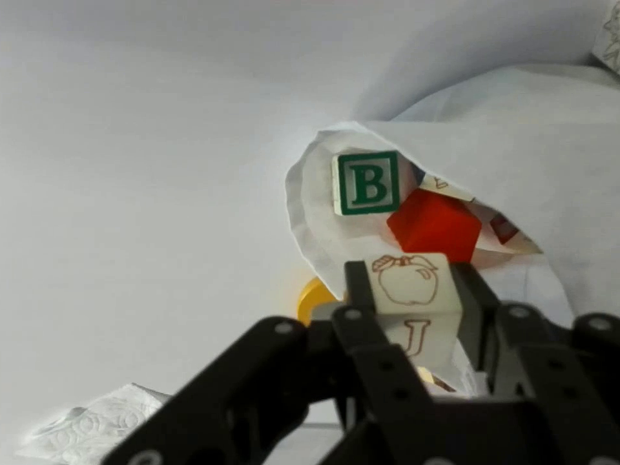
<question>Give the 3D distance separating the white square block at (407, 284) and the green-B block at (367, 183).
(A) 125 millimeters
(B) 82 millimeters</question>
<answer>(B) 82 millimeters</answer>
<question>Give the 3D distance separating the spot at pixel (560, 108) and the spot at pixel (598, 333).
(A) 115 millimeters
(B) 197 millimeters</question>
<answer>(A) 115 millimeters</answer>
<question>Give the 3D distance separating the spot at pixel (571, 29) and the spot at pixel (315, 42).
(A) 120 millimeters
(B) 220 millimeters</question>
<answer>(A) 120 millimeters</answer>
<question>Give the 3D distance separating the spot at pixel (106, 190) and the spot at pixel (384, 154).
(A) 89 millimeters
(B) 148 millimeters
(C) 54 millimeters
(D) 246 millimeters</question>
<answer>(B) 148 millimeters</answer>
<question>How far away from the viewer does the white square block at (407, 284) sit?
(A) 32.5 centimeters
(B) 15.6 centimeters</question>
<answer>(B) 15.6 centimeters</answer>
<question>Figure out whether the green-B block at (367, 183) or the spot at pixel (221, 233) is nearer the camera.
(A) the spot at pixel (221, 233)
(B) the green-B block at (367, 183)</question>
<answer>(B) the green-B block at (367, 183)</answer>
